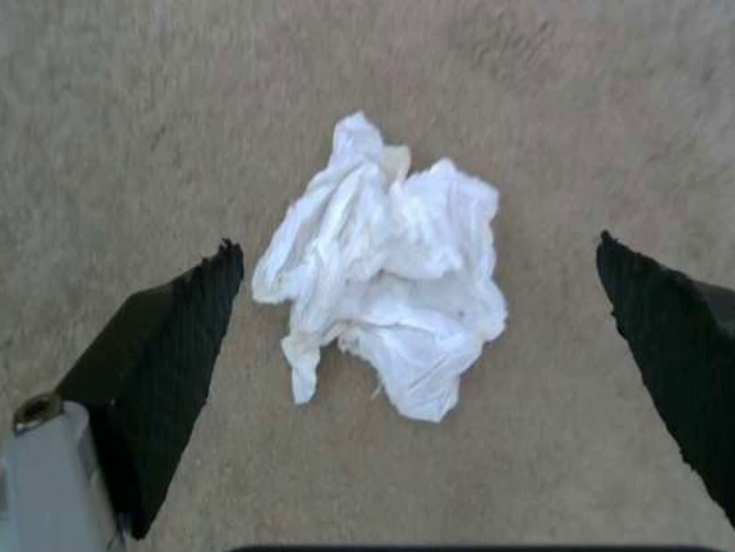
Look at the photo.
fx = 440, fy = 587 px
Prompt: please estimate depth for the crumpled white tissue at [386, 269]
Report lengths in inches. Format: JSON
Response: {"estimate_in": 7.6}

Prompt: please estimate depth for point [358, 500]
Report lengths in inches. Format: JSON
Response: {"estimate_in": 7.8}

Prompt: please estimate depth for point [625, 184]
Report lengths in inches. Format: JSON
Response: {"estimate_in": 8.1}

